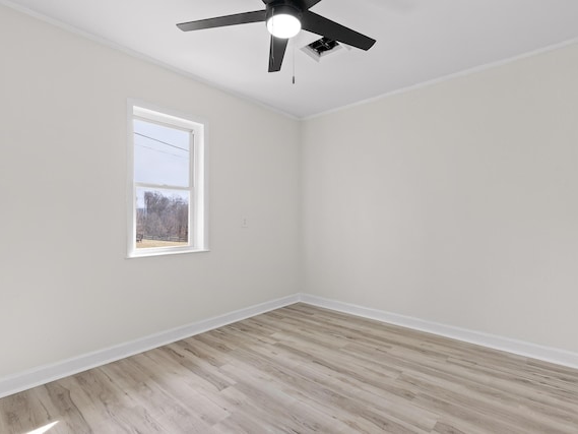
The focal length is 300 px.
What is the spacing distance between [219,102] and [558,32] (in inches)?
126

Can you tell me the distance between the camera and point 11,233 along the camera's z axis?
2.20 m

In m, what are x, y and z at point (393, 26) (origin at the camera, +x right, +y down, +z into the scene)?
(0.83, -1.51, 2.41)

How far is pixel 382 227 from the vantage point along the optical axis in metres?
3.74

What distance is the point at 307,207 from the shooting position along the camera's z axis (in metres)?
4.54

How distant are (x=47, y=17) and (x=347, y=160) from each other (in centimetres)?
327

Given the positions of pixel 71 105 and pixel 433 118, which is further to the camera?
pixel 433 118

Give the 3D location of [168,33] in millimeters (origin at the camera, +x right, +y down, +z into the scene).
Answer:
(-1007, -1531, 2520)

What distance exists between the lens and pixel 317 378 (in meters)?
2.39

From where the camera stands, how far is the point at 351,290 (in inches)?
158

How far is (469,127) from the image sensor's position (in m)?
3.08

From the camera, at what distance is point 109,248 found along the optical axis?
2680 millimetres

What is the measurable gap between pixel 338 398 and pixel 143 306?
1963 mm

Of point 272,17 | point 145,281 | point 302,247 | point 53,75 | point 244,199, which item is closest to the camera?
point 272,17

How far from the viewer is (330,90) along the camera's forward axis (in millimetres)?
3607

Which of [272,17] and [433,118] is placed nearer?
[272,17]

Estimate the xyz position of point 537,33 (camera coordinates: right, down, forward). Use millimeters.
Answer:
(2025, -1496, 2456)

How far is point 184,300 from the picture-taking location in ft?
10.6

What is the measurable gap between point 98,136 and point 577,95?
409 centimetres

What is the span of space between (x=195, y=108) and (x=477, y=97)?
9.61 feet

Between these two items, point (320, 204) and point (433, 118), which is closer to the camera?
point (433, 118)

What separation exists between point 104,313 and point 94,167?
4.18 ft

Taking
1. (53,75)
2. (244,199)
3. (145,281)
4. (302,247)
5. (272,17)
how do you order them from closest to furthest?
(272,17), (53,75), (145,281), (244,199), (302,247)
